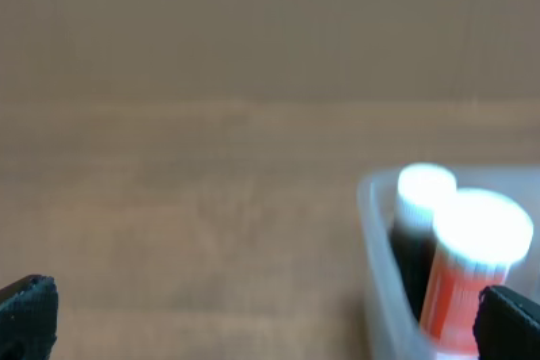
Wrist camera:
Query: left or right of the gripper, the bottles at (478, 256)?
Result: right
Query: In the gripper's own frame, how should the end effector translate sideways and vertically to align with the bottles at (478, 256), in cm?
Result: right by 7.5 cm, down by 3.0 cm
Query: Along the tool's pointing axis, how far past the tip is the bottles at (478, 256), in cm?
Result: roughly 5.0 cm
